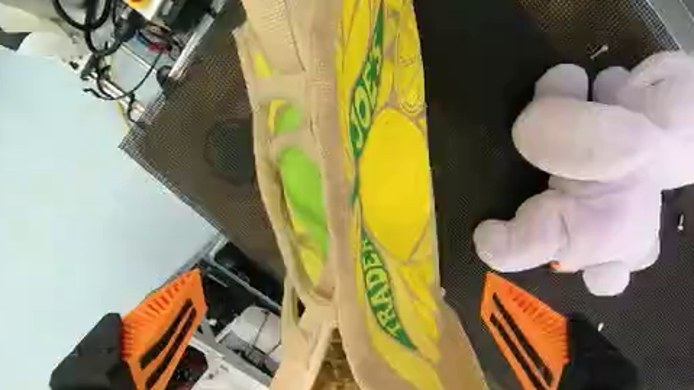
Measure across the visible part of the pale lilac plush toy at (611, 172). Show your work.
Real size ≈ 18.8 cm
Opposite edges: (535, 97), (660, 220)
Apparent size = √((660 - 535)² + (220 - 97)²) = 175 px
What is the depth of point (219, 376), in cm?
68.7
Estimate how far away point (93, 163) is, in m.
1.142
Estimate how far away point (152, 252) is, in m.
1.222
